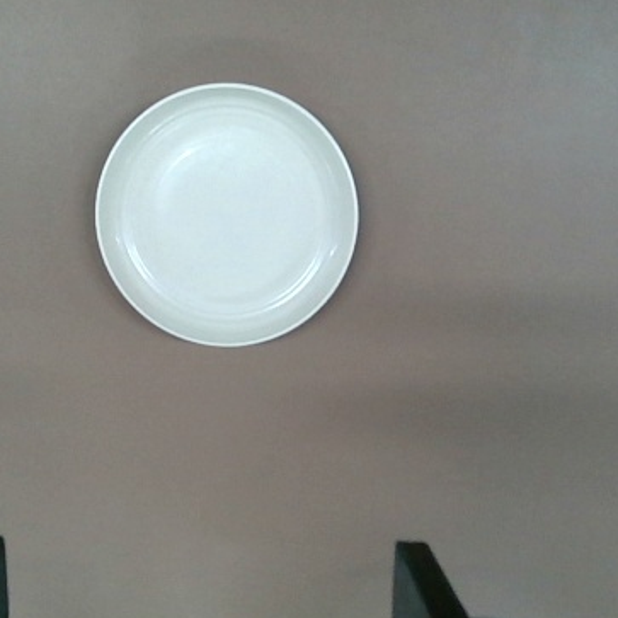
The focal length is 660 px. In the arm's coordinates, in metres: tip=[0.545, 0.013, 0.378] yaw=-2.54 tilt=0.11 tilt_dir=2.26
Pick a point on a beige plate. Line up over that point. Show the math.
Beige plate: pixel (227, 213)
Spot straight below the gripper: (226, 283)
Error right in the picture ≈ 0.002 m
Error up in the picture ≈ 0.056 m
Picture right, in the arm's axes = (cos(yaw), sin(yaw)) = (cos(-2.54), sin(-2.54)) = (-0.824, -0.566)
Picture up, in the arm's axes = (-sin(yaw), cos(yaw)) = (0.566, -0.824)
Move = error right * picture right + error up * picture up = 0.002 * (-0.824, -0.566) + 0.056 * (0.566, -0.824) = (0.030, -0.047) m
New position = tip + move = (0.545, 0.013) + (0.030, -0.047) = (0.575, -0.034) m
Distance to move = sqrt(0.030^2 + (-0.047)^2) = 0.056 m
Lined up before the move (within 0.02 m)? 0.056 >= 0.02, so no
